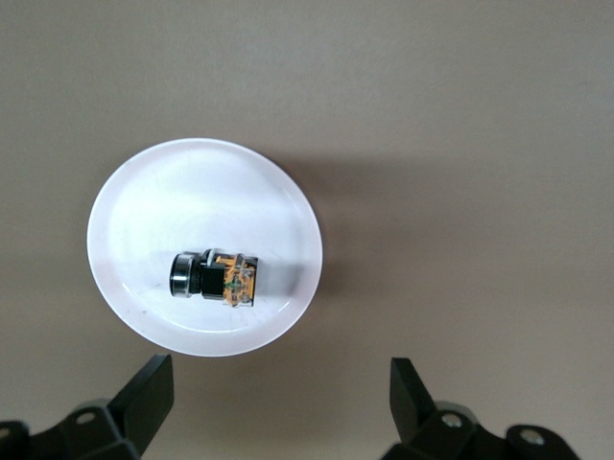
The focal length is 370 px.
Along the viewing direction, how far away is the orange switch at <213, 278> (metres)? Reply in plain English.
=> Looking through the camera, the orange switch at <213, 278> is about 0.290 m away.
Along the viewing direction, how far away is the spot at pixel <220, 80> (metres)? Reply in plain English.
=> Looking through the camera, the spot at pixel <220, 80> is about 0.276 m away.
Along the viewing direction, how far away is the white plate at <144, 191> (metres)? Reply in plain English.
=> Looking through the camera, the white plate at <144, 191> is about 0.294 m away.
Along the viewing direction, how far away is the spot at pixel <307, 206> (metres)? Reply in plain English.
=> Looking through the camera, the spot at pixel <307, 206> is about 0.287 m away.
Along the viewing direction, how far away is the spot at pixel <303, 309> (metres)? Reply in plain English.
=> Looking through the camera, the spot at pixel <303, 309> is about 0.313 m away.
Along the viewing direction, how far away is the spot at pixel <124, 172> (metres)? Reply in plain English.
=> Looking through the camera, the spot at pixel <124, 172> is about 0.276 m away.
